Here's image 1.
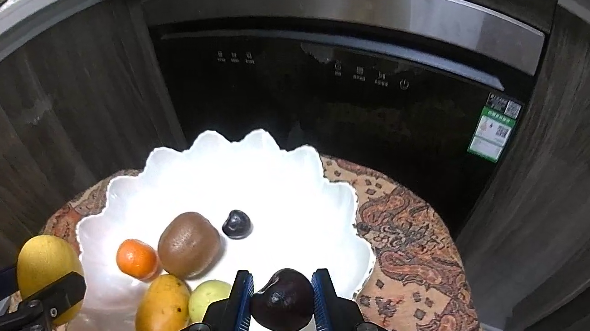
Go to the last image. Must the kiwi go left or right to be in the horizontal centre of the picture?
right
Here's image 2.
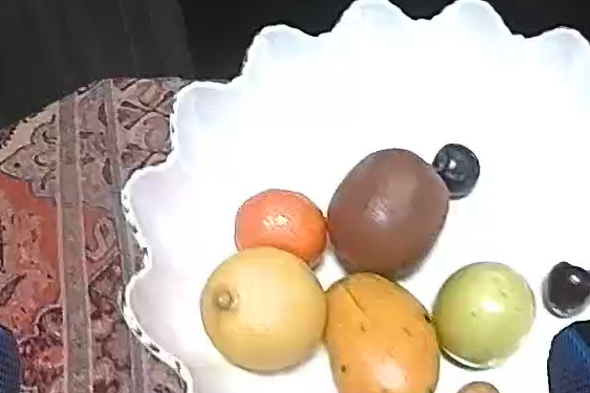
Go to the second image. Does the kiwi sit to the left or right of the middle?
right
